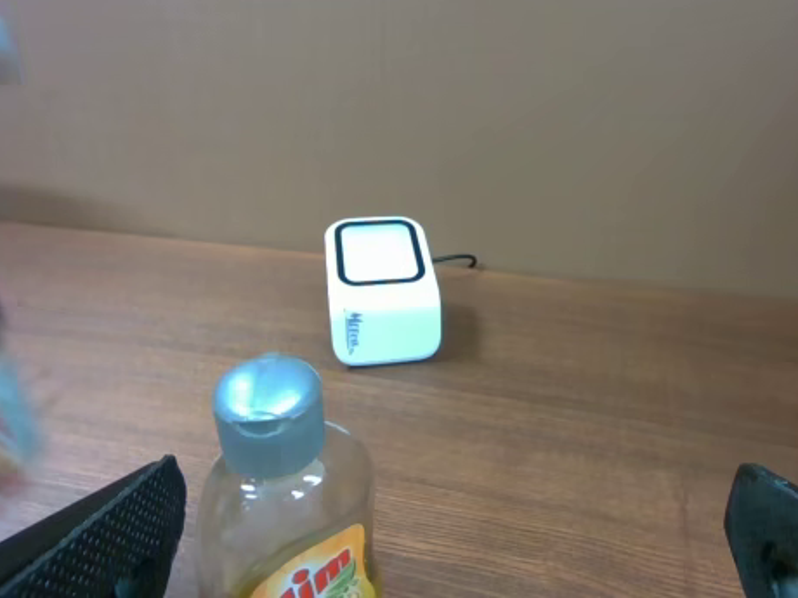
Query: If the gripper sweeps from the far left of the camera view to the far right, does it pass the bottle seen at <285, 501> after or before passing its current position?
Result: Before.
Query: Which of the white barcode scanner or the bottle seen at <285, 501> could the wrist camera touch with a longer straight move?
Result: The white barcode scanner.
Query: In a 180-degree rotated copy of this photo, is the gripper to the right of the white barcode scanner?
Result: No.
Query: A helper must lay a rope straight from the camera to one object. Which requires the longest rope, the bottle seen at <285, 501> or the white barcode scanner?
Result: The white barcode scanner.
